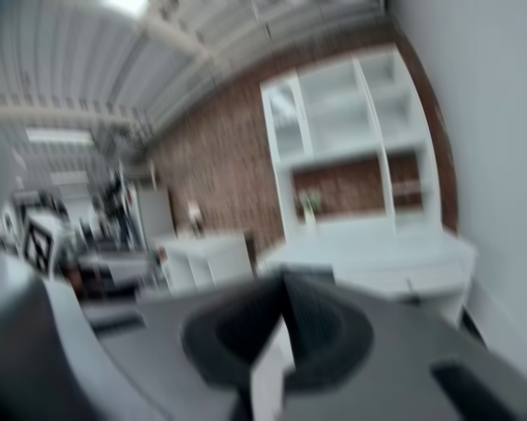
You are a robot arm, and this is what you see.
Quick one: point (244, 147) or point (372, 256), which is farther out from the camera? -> Point (244, 147).
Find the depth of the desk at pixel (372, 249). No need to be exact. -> 65 centimeters.
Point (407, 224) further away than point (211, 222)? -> No.
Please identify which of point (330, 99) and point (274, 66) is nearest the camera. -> Point (330, 99).
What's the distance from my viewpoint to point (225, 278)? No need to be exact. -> 138 centimeters.
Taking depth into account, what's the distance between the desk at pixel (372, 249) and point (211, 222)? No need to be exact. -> 185 centimeters.
